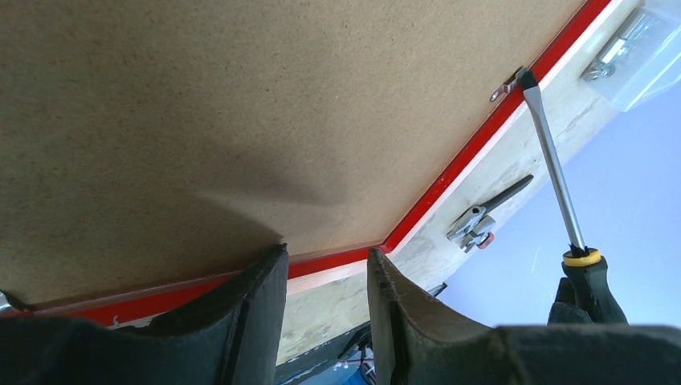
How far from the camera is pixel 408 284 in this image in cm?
10.0

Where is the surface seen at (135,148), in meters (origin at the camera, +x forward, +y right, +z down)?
(0.076, -0.047, -0.010)

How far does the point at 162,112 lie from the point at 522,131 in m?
0.299

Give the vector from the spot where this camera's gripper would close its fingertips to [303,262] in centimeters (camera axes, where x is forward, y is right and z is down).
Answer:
(2.4, -1.3, 0.9)

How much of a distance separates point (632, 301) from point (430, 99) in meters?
0.766

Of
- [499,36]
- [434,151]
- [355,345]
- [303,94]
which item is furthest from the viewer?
[355,345]

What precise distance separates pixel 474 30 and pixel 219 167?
0.326ft

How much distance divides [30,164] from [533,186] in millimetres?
654

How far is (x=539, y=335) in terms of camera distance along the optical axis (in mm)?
33

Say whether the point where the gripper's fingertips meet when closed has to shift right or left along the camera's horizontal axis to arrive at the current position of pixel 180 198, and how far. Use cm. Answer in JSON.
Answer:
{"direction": "left", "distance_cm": 3.8}

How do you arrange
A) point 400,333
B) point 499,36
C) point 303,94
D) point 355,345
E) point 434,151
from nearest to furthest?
point 400,333 → point 303,94 → point 499,36 → point 434,151 → point 355,345

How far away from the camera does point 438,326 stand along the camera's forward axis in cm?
6.9

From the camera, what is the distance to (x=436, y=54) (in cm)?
11.8

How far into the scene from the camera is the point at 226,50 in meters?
0.072

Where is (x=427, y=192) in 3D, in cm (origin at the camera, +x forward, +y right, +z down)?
(21.4, 5.1, -0.2)

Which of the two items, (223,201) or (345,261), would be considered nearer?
(223,201)

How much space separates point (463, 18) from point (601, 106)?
18.30 inches

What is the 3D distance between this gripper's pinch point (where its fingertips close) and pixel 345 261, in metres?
0.047

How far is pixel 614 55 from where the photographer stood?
274 mm

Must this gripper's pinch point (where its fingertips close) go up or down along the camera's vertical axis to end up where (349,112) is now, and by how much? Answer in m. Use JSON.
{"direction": "up", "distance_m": 0.051}

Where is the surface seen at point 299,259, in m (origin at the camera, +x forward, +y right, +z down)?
(0.170, -0.023, 0.032)

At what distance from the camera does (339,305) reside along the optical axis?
1.077 feet

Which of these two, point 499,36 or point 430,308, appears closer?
point 430,308

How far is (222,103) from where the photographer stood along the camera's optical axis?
0.266 ft

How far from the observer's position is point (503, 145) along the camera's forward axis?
29.5 centimetres

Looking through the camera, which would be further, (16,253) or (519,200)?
(519,200)
